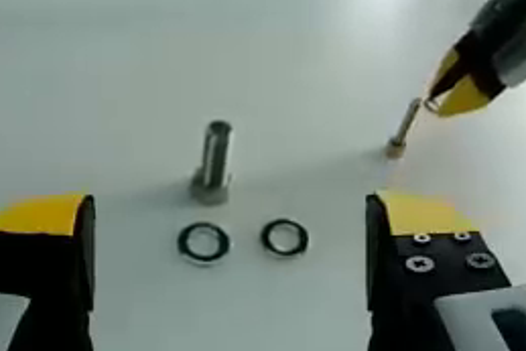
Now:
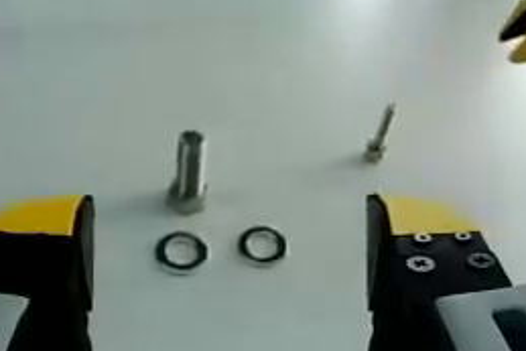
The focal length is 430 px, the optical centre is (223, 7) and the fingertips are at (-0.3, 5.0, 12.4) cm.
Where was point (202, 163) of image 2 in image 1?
[228, 153]
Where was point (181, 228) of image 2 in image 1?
[204, 218]
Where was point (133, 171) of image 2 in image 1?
[154, 160]
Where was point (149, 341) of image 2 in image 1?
[169, 333]
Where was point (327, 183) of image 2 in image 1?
[349, 177]
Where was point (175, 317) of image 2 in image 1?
[195, 309]
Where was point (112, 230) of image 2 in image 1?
[133, 220]
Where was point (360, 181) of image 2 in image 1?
[381, 176]
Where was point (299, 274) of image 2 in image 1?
[320, 268]
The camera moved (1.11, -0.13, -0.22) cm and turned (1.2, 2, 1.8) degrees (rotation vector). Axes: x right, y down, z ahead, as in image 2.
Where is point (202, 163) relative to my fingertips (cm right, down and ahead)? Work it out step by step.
Same point in image 1: (228, 153)
Lens distortion: too large to triangulate
Depth by eye ≈ 28.6 cm
Right of the camera ≈ -1.5 cm
Down from the camera ≈ 10.9 cm
Offset = (right, down, depth) − fingertips = (-1.5, 10.9, 28.6) − (-0.3, 5.0, 12.4) = (-1.2, 5.9, 16.2) cm
Would closing now pinch that exact spot? no
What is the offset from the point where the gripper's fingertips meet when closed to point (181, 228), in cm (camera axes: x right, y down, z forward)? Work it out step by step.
Same point in image 1: (204, 218)
Lens distortion: too large to triangulate
Depth by eye ≈ 28.5 cm
Right of the camera ≈ -3.1 cm
Down from the camera ≈ 16.2 cm
Offset = (right, down, depth) − fingertips = (-3.1, 16.2, 28.5) − (-0.3, 5.0, 12.4) = (-2.8, 11.2, 16.1) cm
Would closing now pinch that exact spot? no
